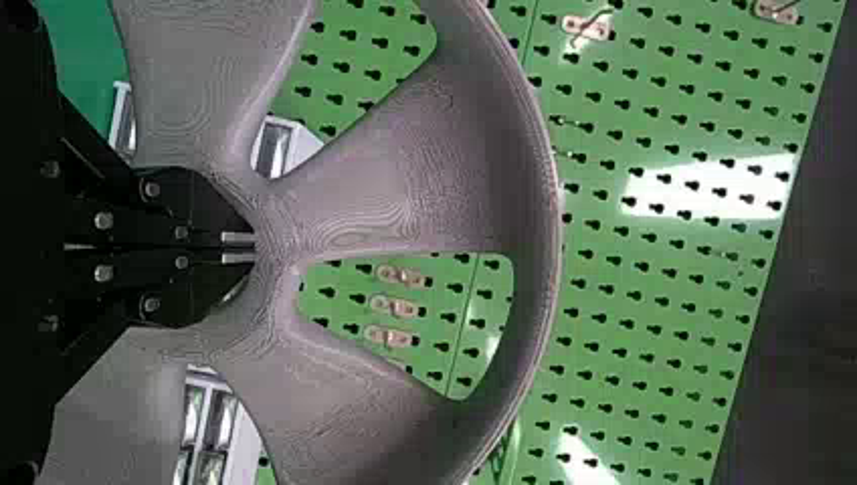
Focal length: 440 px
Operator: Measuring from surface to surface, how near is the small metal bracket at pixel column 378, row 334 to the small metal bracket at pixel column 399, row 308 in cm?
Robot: 2 cm
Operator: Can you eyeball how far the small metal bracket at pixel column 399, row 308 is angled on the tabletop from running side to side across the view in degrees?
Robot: 15°
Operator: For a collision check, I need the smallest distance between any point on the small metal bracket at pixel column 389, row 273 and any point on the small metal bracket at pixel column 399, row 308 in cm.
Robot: 2 cm
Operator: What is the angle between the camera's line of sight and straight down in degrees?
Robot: 5°
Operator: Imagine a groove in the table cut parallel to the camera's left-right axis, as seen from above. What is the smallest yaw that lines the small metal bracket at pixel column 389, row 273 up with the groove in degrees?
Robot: 13°
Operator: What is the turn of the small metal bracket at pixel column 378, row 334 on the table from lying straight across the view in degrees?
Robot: 17°
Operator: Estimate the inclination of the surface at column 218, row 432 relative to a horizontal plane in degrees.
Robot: 8°
